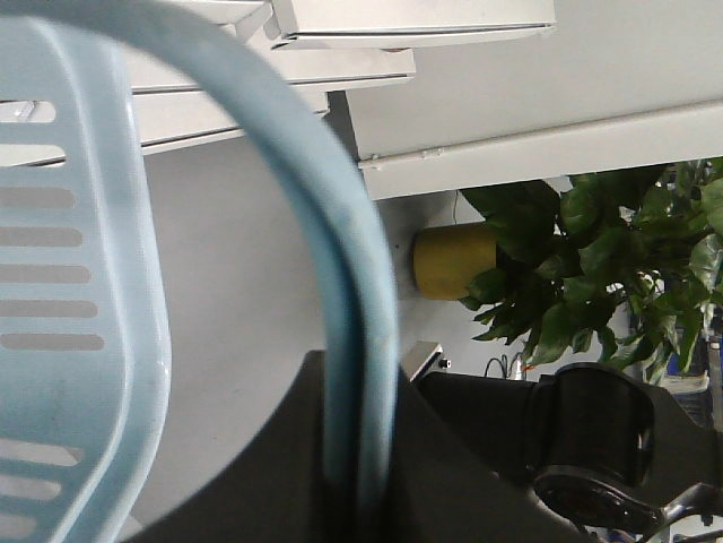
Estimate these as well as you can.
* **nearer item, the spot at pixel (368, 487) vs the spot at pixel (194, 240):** the spot at pixel (368, 487)
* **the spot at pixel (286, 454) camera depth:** 78 mm
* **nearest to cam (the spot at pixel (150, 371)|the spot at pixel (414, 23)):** the spot at pixel (150, 371)
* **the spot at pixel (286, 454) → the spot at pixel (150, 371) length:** 184 mm
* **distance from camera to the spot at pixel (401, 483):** 76 mm
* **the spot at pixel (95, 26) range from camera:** 72 mm
